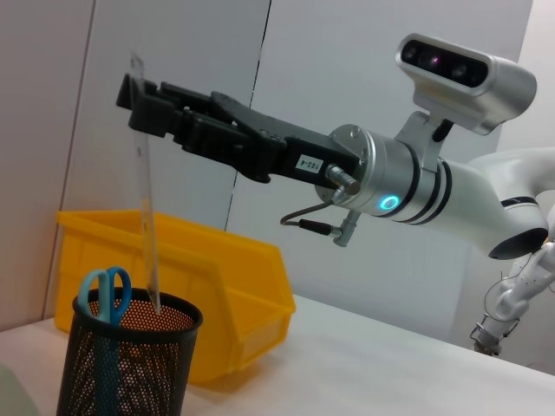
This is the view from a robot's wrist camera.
Comparing the spot at <231, 266> and the spot at <316, 20>, the smaller distance from the camera belongs to the spot at <231, 266>.
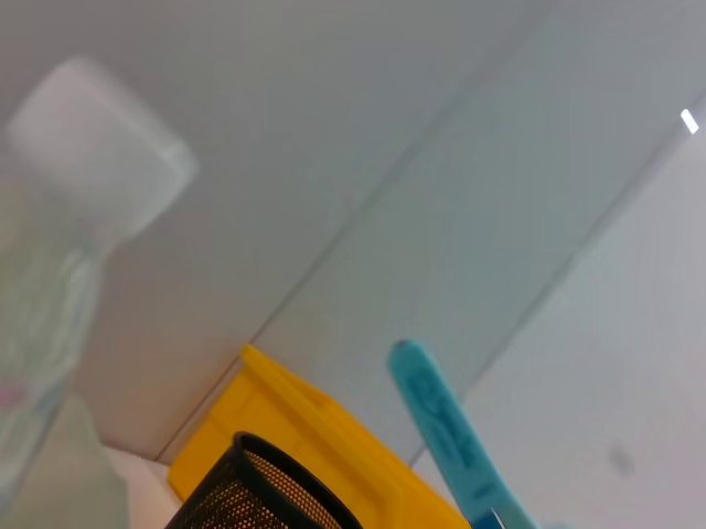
Comparing the scissors @ <441, 428> and the spot at <686, 47>, the smaller distance from the camera belongs to the scissors @ <441, 428>.
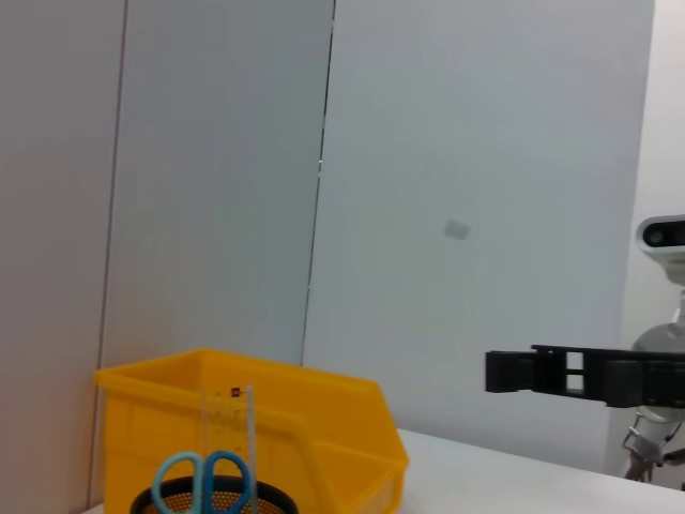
Comparing the spot at <457, 468> and the scissors @ <198, 475>, the smaller distance from the camera belongs to the scissors @ <198, 475>.
